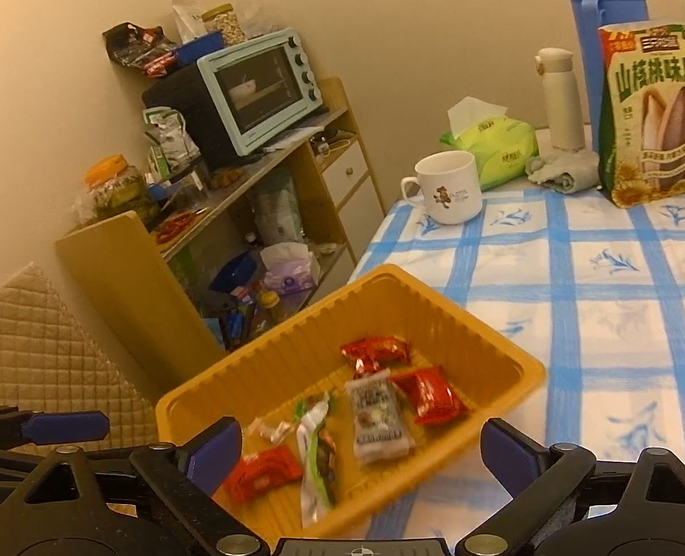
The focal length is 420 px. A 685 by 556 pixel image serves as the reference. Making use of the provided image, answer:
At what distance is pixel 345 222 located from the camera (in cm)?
131.8

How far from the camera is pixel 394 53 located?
46.43 inches

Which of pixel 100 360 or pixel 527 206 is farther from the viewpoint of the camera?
pixel 100 360

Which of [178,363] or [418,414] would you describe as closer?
[418,414]

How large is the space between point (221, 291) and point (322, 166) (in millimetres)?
461

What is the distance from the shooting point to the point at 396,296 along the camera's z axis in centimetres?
40.9

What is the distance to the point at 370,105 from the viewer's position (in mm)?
1331

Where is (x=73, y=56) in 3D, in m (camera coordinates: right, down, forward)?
(-0.746, -0.637, 0.877)

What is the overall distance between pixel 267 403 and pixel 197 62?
888 mm

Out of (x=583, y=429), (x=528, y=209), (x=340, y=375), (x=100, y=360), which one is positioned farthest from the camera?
(x=100, y=360)

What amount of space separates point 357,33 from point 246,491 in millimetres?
1295

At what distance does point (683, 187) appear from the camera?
45.1cm

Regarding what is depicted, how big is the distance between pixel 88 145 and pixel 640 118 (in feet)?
3.889

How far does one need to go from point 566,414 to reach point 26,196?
1116 millimetres

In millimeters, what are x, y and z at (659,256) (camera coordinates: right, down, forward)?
(359, -35, 383)

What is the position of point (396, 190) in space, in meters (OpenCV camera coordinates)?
(0.192, -0.319, 1.505)

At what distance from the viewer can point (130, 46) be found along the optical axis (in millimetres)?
1020

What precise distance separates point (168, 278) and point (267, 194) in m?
0.570

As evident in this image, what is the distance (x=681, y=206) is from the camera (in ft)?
1.432

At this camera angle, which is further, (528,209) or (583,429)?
(528,209)

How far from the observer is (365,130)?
1399mm

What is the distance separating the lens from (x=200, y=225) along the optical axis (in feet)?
2.681

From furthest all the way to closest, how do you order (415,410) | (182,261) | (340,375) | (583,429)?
1. (182,261)
2. (340,375)
3. (415,410)
4. (583,429)
